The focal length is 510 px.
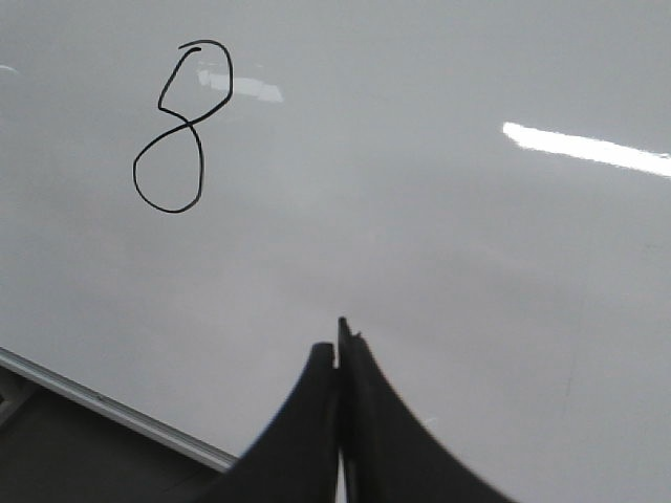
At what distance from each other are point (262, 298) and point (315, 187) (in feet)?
0.314

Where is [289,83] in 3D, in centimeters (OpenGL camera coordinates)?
(-3.0, 11.0, -36.5)

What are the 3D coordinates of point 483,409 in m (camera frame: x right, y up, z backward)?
(0.098, -0.110, -0.337)

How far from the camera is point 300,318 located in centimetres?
38.3

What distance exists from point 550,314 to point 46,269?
426 millimetres

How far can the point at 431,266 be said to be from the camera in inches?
13.41

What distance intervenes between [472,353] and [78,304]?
347 millimetres

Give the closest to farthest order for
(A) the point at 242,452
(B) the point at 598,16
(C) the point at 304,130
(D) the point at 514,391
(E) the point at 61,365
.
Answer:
(B) the point at 598,16
(D) the point at 514,391
(C) the point at 304,130
(A) the point at 242,452
(E) the point at 61,365

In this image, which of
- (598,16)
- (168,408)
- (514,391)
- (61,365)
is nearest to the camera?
(598,16)

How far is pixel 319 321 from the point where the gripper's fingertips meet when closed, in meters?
0.263

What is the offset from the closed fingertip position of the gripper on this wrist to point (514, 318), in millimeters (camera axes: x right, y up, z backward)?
(111, -17, -208)

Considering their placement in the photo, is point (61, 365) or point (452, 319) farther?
point (61, 365)

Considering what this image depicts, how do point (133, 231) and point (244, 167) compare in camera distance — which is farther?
point (133, 231)

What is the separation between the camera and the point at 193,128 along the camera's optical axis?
401mm

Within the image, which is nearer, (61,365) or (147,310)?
(147,310)

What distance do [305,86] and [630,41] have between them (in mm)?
197

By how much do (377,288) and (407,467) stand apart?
29.0cm

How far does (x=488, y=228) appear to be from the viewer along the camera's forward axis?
12.77 inches

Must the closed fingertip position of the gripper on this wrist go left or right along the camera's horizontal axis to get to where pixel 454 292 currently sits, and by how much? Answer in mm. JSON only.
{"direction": "right", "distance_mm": 77}

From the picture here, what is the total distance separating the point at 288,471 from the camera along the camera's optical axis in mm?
67

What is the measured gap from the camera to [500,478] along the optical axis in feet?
1.122

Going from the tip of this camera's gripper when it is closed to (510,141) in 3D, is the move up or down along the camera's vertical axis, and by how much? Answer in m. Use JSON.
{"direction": "up", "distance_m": 0.091}

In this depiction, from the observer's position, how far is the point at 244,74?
1.240ft

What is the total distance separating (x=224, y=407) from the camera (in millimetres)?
423

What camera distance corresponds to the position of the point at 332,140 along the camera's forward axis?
0.356m

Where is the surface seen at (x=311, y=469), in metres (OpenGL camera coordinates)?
(-0.003, -0.030, -0.068)

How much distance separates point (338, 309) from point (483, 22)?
209 millimetres
